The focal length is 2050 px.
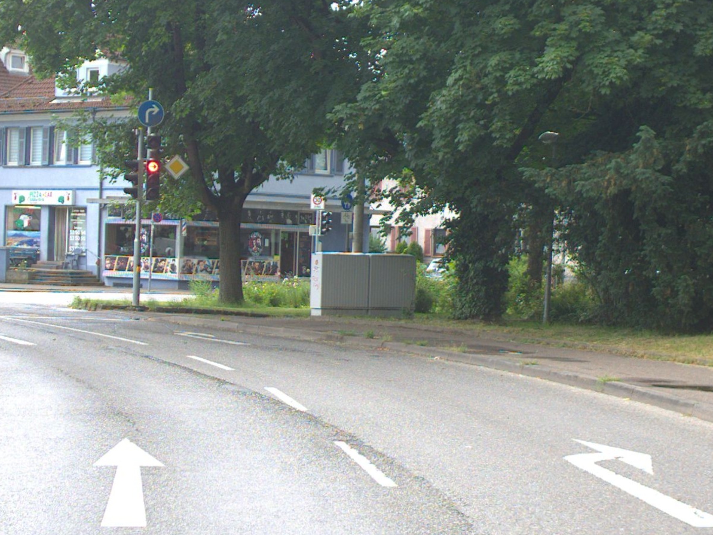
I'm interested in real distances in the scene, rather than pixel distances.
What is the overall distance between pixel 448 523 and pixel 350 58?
25.4 meters

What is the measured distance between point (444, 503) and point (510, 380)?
36.4 feet

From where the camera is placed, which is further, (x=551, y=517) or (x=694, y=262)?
(x=694, y=262)

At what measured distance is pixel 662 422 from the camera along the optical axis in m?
17.9

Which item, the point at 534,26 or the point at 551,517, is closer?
the point at 551,517

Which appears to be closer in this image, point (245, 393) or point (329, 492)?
point (329, 492)

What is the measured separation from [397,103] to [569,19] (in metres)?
3.55

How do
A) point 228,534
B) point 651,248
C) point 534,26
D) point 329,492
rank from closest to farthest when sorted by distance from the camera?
point 228,534, point 329,492, point 534,26, point 651,248

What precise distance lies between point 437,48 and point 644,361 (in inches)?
266

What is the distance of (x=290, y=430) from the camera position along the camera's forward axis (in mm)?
17003

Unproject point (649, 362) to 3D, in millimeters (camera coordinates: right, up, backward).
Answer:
(3621, -1169, -25443)

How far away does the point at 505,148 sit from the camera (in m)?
30.2

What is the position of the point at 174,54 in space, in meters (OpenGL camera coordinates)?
(-4.32, 5.02, -48.62)

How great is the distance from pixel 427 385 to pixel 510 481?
8919 mm

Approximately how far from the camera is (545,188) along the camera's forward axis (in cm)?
3129

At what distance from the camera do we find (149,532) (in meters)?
10.7

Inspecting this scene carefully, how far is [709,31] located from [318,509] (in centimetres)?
1711

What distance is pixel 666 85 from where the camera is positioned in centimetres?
2749

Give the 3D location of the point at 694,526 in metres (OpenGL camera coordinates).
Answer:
(1.85, -1.41, -11.27)

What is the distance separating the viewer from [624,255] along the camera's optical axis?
1149 inches

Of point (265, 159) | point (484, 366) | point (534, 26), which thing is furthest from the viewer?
point (265, 159)

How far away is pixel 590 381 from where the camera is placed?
22168 mm

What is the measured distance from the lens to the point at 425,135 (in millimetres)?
31226
